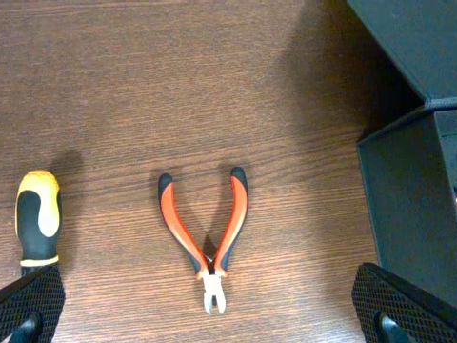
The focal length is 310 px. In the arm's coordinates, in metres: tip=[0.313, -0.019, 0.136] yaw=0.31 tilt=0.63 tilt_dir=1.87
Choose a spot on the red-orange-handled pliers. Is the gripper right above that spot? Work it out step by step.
Red-orange-handled pliers: at (210, 270)
Where the gripper would land: (207, 248)
Offset right in the picture ≈ 0.004 m
Offset up in the picture ≈ -0.015 m
Picture right, in the arm's axes = (cos(yaw), sin(yaw)) = (cos(0.31), sin(0.31)) = (0.952, 0.305)
Picture up, in the arm's axes = (-sin(yaw), cos(yaw)) = (-0.305, 0.952)
Move = offset right · picture right + offset up · picture up = 0.004 · (0.952, 0.305) + (-0.015) · (-0.305, 0.952) = (0.008, -0.013) m
Target = tip + move = (0.313, -0.019) + (0.008, -0.013) = (0.321, -0.032) m
Length of the move = √(0.008² + (-0.013)²) = 0.015 m
Lined up (within 0.02 m)? 0.015 < 0.02, so yes
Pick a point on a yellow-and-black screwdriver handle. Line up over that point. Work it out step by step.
Yellow-and-black screwdriver handle: at (39, 200)
Where the gripper would land: (207, 248)
Offset right in the picture ≈ -0.115 m
Offset up in the picture ≈ 0.034 m
Picture right, in the arm's axes = (cos(yaw), sin(yaw)) = (cos(0.31), sin(0.31)) = (0.952, 0.305)
Picture up, in the arm's axes = (-sin(yaw), cos(yaw)) = (-0.305, 0.952)
Move = offset right · picture right + offset up · picture up = -0.115 · (0.952, 0.305) + 0.034 · (-0.305, 0.952) = (-0.120, -0.003) m
Target = tip + move = (0.313, -0.019) + (-0.120, -0.003) = (0.193, -0.022) m
Length of the move = √((-0.120)² + (-0.003)²) = 0.120 m
Lined up already (within 0.02 m)? 0.120 ≥ 0.02, so no
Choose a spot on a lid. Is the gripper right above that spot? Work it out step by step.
Lid: at (445, 38)
Where the gripper would land: (207, 248)
Offset right in the picture ≈ 0.163 m
Offset up in the picture ≈ 0.144 m
Picture right, in the arm's axes = (cos(yaw), sin(yaw)) = (cos(0.31), sin(0.31)) = (0.952, 0.305)
Picture up, in the arm's axes = (-sin(yaw), cos(yaw)) = (-0.305, 0.952)
Move = offset right · picture right + offset up · picture up = 0.163 · (0.952, 0.305) + 0.144 · (-0.305, 0.952) = (0.111, 0.187) m
Target = tip + move = (0.313, -0.019) + (0.111, 0.187) = (0.424, 0.168) m
Length of the move = √(0.111² + 0.187²) = 0.217 m
Lined up (within 0.02 m)? 0.217 ≥ 0.02, so no
